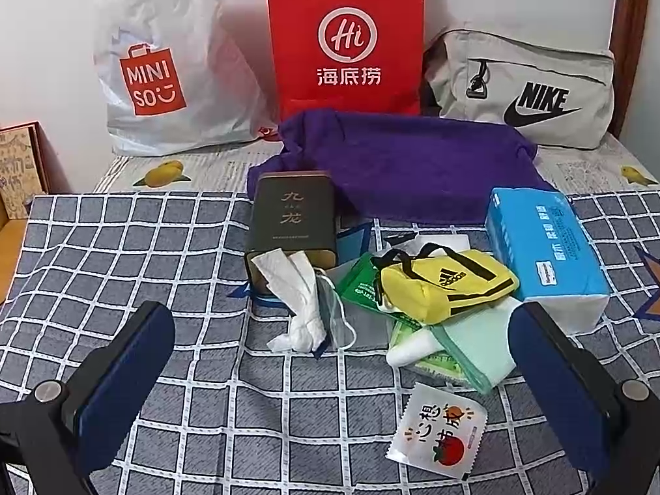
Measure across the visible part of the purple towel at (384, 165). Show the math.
Actual span ≈ 34.0 cm
Opposite edges: (278, 155), (546, 182)
Apparent span = sqrt((546 - 278)^2 + (182 - 155)^2) = 269 px
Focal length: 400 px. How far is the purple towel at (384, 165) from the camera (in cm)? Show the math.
Depth = focal length * actual span / apparent span = 400 * 34.0 / 269 = 50.6 cm
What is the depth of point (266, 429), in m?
0.243
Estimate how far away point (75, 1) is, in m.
0.571
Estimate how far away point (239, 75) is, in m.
0.555
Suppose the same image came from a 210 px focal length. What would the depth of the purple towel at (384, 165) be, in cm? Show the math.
Depth = focal length * actual span / apparent span = 210 * 34.0 / 269 = 26.5 cm
